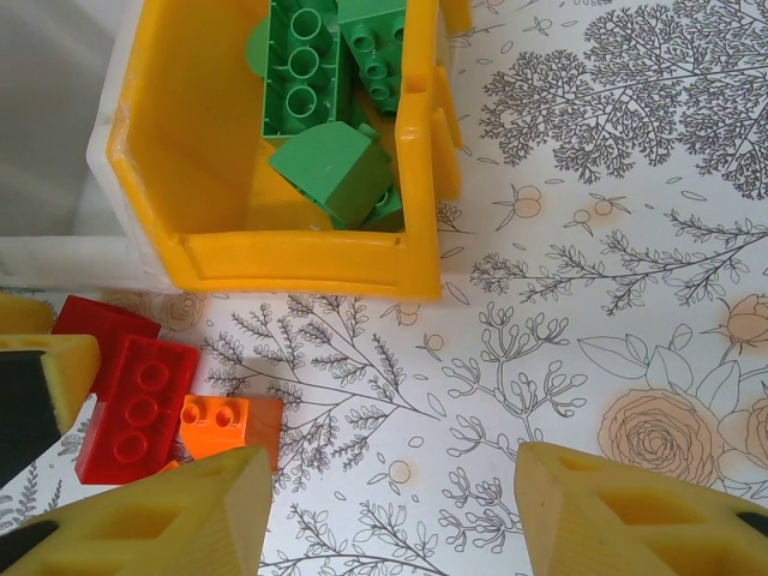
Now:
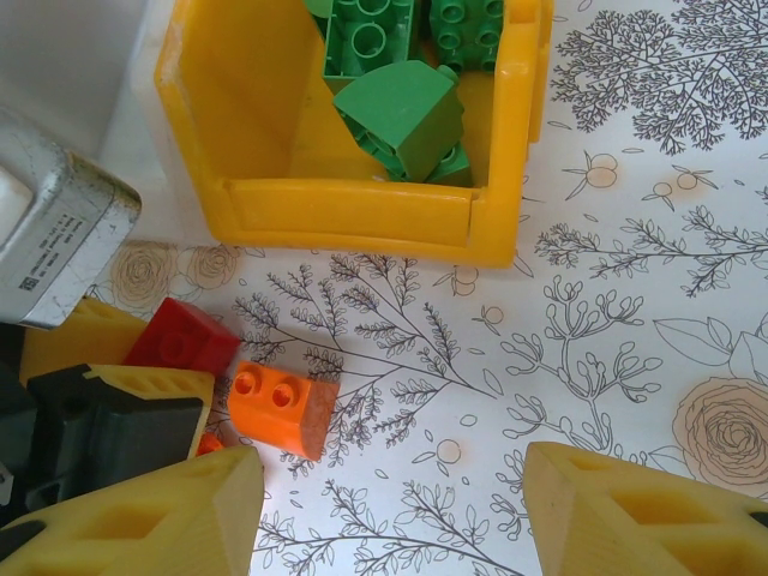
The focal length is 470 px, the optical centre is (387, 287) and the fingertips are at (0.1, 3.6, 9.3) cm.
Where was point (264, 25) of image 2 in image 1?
[211, 91]
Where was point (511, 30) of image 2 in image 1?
[406, 99]
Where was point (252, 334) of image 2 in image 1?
[220, 371]
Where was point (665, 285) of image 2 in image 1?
[587, 305]
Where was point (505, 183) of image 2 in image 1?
[419, 228]
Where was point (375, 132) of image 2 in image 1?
[305, 189]
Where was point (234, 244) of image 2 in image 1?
[196, 291]
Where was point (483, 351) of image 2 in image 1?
[426, 376]
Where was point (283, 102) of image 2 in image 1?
[237, 156]
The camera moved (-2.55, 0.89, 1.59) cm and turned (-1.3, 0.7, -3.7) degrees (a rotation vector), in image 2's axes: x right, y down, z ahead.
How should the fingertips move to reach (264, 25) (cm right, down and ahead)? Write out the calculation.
Match in image 1: (211, 91)
Lens distortion: small
Corrected for the turn = (211, 91) rotated by (1.3, -0.7, 3.7) degrees = (216, 66)
Parallax in x = 216 - 264 = -48 px
Pixels from centre = 216 - 387 = -171 px
Depth = (focal length * move right - pixels from centre * move ahead) / parallax = (470 * (-2.55) - (-171) * 1.59) / (-48) = (-1198.5 - (-271.89)) / (-48) = -926.61 / (-48) = 19.3 cm
Right of the camera = (x - centre x) * depth / focal length = (264 - 387) * 19.3 / 470 = -5.1 cm
Down from the camera = (y - centre y) * depth / focal length = (25 - 287) * 19.3 / 470 = -10.8 cm
Offset = (right, down, depth) - fingertips = (-5.1, -10.8, 19.3) - (0.1, 3.6, 9.3) = (-5.2, -14.4, 10.0) cm
Between the fingers? no
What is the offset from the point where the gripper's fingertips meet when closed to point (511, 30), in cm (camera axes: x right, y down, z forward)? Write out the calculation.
Match in image 1: (406, 99)
Lens distortion: small
Corrected for the turn = (406, 99) rotated by (1.3, -0.7, 3.7) degrees = (413, 88)
Parallax in x = 413 - 511 = -98 px
Pixels from centre = 413 - 387 = 26 px
Depth = (focal length * move right - pixels from centre * move ahead) / parallax = (470 * (-2.55) - 26 * 1.59) / (-98) = (-1198.5 - 41.34) / (-98) = -1239.84 / (-98) = 12.7 cm
Right of the camera = (x - centre x) * depth / focal length = (511 - 387) * 12.7 / 470 = 3.4 cm
Down from the camera = (y - centre y) * depth / focal length = (30 - 287) * 12.7 / 470 = -6.9 cm
Offset = (right, down, depth) - fingertips = (3.4, -6.9, 12.7) - (0.1, 3.6, 9.3) = (3.3, -10.5, 3.4) cm
Between the fingers? no
